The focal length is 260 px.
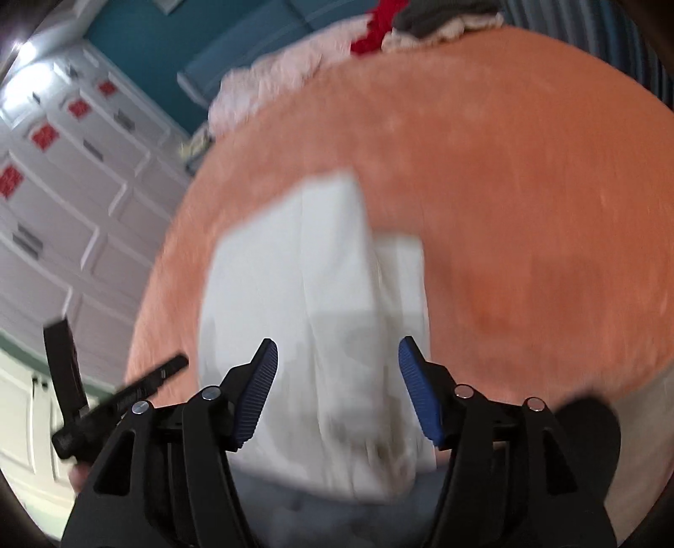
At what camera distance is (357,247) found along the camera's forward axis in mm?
198

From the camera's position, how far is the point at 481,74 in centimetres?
41.1

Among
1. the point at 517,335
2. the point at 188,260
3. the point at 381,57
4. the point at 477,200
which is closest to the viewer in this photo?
the point at 517,335

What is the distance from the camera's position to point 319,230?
0.702ft

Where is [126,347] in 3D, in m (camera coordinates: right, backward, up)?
(-1.152, -1.027, -0.398)

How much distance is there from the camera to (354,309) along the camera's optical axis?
0.18 metres

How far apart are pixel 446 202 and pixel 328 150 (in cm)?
32.3

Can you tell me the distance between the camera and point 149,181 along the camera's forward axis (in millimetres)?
1412

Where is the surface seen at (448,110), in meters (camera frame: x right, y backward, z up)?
(0.215, -0.395, 0.319)

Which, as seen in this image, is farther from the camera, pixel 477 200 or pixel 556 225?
pixel 477 200

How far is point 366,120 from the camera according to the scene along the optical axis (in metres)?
0.51

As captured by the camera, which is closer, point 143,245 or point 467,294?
point 467,294

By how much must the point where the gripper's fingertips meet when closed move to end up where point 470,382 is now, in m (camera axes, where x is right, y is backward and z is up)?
(0.117, -0.066, -0.059)

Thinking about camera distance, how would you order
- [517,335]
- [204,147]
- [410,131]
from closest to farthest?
[517,335] → [410,131] → [204,147]

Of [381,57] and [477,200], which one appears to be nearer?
[477,200]

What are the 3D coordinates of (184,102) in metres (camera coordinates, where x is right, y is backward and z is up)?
(-1.257, -1.504, 1.416)

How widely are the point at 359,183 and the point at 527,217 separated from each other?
26.5 centimetres

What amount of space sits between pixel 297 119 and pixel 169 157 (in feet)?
5.11

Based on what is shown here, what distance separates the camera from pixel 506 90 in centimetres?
34.5

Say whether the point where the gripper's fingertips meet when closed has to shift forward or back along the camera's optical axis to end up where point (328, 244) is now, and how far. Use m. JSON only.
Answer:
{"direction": "forward", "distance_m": 0.076}

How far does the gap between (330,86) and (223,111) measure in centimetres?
82.0

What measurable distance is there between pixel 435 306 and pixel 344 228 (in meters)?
0.12

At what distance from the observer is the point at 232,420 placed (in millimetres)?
67

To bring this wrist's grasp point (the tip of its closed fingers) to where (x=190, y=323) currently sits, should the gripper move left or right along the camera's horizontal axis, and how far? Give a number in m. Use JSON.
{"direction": "left", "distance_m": 0.309}

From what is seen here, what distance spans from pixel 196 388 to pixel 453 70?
923 millimetres

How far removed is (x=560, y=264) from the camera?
0.20 m

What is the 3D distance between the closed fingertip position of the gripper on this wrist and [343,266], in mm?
79
